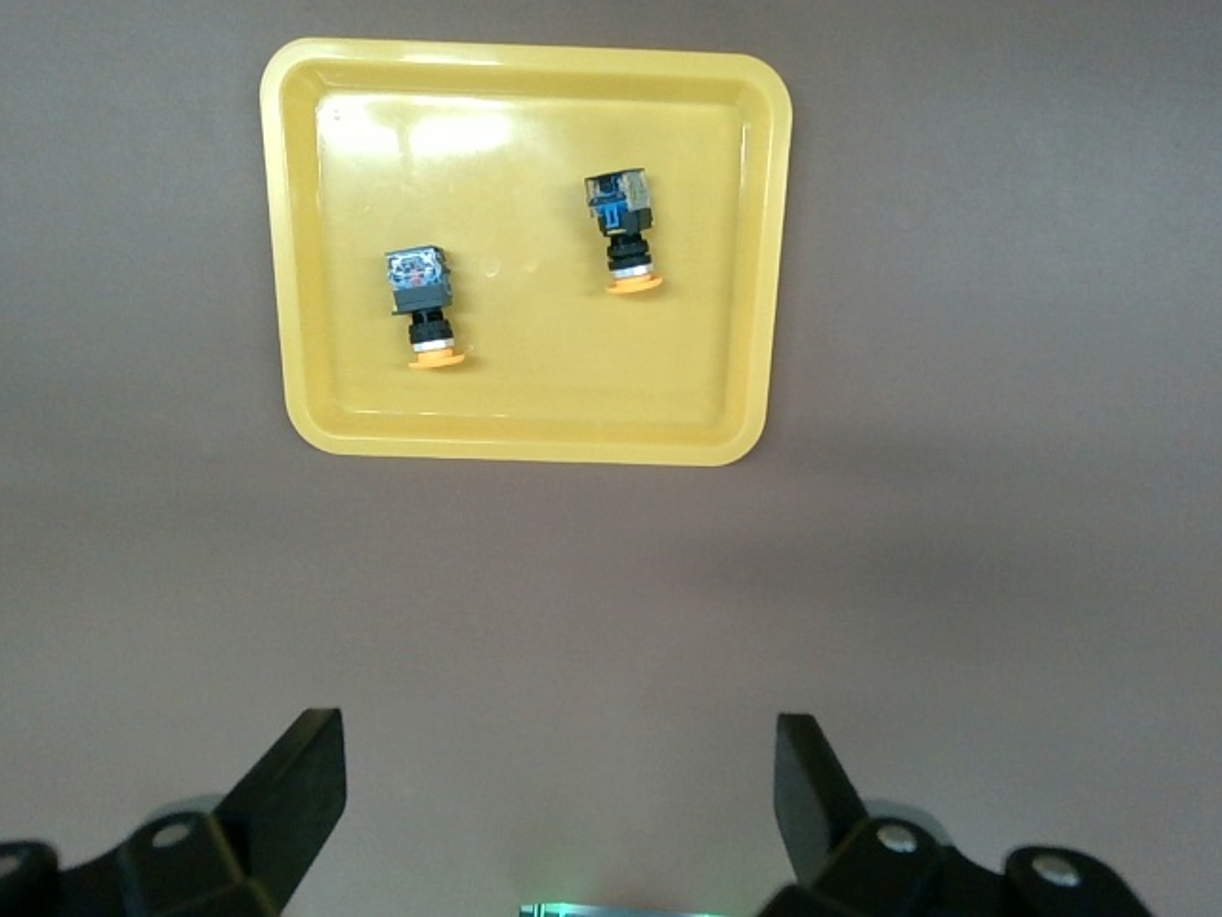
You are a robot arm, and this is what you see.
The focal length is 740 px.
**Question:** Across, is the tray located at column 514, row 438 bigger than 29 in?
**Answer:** no

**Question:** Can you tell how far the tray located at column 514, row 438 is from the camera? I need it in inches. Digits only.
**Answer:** 20.6

